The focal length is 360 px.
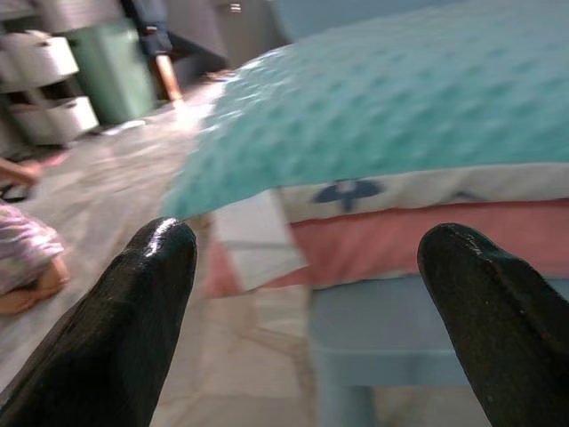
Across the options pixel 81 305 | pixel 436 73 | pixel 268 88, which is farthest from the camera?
pixel 268 88

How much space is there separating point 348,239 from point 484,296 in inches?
7.93

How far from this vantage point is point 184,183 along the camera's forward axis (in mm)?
259

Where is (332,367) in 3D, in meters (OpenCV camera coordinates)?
(0.036, 0.124, 0.289)

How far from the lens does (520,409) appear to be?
0.224 feet

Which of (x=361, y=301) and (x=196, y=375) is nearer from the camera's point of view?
(x=361, y=301)

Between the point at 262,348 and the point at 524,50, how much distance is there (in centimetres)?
66.5

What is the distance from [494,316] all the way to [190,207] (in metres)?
0.214

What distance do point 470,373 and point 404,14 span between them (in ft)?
1.333

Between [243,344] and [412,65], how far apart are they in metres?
0.655

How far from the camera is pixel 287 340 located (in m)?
0.742

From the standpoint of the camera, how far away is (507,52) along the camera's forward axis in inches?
8.91

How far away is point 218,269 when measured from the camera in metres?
0.264

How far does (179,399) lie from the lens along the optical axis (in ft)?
2.162

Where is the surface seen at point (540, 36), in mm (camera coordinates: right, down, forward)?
(159, -110, 228)

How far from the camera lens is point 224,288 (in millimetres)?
273

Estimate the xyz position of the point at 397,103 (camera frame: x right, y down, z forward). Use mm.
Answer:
(70, -69, 231)

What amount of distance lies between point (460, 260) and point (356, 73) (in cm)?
19.8

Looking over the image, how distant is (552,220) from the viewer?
235 mm

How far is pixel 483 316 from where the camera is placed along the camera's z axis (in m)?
0.074

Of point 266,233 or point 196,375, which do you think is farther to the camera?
point 196,375

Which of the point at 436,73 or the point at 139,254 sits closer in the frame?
the point at 139,254

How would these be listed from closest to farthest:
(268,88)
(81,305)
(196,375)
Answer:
(81,305) → (268,88) → (196,375)
